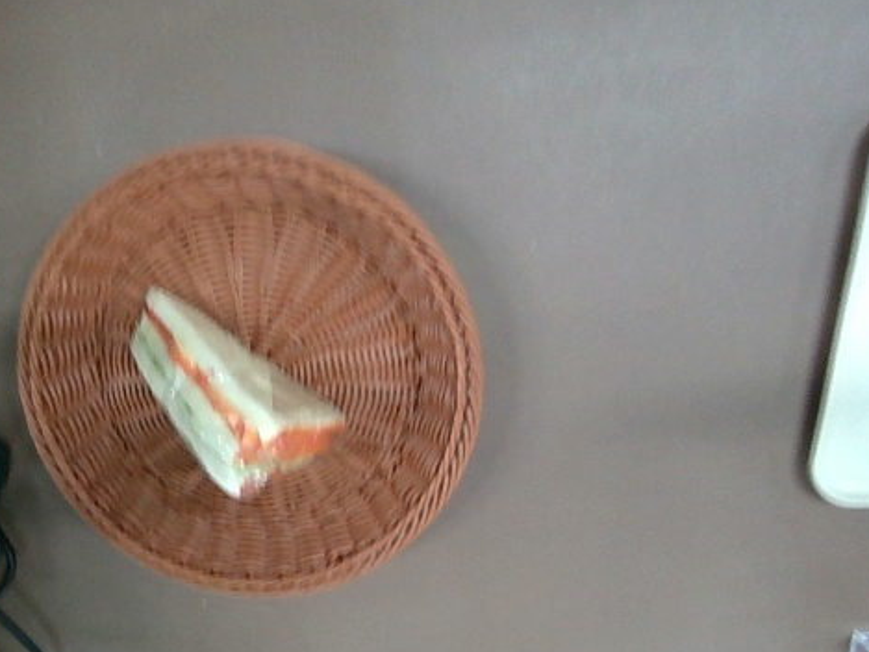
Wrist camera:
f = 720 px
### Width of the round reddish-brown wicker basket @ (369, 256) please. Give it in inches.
Approximately 11.4 in.

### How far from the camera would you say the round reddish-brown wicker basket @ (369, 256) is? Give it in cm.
Approximately 44.4 cm.

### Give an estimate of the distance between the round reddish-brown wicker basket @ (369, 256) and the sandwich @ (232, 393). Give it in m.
Approximately 0.119 m.

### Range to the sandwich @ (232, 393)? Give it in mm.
Approximately 432 mm.

